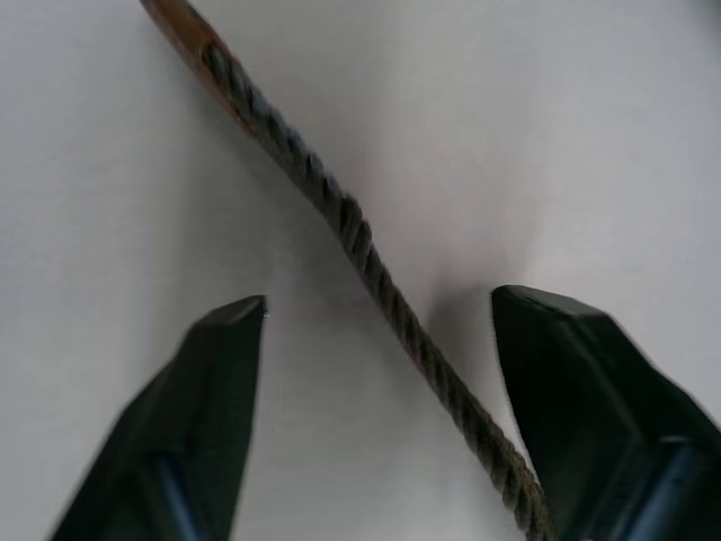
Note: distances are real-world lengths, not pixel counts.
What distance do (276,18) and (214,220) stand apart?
0.050 metres

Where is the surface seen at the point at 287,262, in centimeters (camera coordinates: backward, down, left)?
(-10.9, -0.1, 1.7)

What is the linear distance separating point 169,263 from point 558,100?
0.345ft

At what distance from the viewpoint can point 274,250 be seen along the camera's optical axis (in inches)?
4.29

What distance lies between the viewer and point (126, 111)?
0.107m

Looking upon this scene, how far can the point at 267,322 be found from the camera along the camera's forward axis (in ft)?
0.360

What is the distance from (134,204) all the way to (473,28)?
0.310 feet

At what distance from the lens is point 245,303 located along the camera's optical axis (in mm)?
102

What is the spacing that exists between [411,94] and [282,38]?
0.033m

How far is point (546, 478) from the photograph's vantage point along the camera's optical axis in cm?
7.7

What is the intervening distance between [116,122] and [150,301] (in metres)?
0.045

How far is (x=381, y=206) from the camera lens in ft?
0.356

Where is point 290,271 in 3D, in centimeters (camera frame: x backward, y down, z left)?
(-10.9, 0.2, 1.6)

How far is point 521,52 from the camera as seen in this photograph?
0.109m

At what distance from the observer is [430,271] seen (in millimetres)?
109

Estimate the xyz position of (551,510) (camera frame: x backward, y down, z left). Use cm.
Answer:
(-7.6, 4.3, -3.4)

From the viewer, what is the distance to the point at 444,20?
0.108 meters
